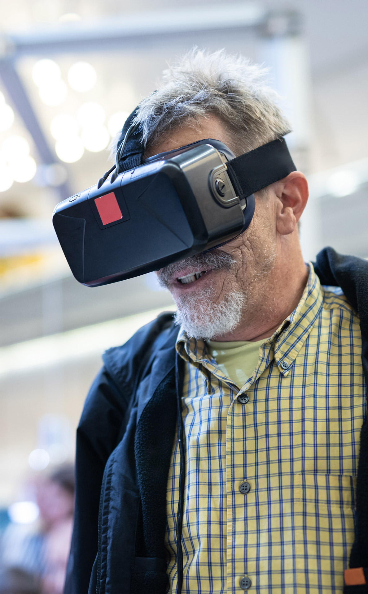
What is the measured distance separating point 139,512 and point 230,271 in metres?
0.48

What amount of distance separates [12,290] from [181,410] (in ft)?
14.2

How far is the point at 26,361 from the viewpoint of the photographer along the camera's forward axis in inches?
203

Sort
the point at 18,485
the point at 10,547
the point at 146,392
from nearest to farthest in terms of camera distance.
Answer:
the point at 146,392
the point at 10,547
the point at 18,485

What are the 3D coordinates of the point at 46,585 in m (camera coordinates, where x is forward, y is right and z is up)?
(2.06, -0.56, -1.19)

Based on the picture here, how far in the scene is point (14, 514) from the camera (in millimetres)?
3150

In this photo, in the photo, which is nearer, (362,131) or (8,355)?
(362,131)

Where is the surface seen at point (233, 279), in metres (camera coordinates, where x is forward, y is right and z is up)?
(0.96, 0.09, 0.03)

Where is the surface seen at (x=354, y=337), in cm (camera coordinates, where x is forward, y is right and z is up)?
(93, 32, -8)

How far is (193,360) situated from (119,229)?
321mm

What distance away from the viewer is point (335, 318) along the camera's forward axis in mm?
982

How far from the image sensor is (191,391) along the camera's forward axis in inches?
40.7

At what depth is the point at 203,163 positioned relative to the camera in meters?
0.80

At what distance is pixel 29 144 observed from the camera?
3.10 metres

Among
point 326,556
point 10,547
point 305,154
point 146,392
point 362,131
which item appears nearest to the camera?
point 326,556

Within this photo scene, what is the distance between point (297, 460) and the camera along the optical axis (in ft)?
2.79

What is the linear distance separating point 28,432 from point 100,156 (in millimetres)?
3012

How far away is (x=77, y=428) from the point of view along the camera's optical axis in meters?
1.06

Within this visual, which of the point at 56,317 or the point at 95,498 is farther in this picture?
the point at 56,317

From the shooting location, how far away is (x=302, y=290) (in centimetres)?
107

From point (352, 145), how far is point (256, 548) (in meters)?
2.82

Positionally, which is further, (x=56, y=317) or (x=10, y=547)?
(x=56, y=317)

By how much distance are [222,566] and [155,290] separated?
130 inches
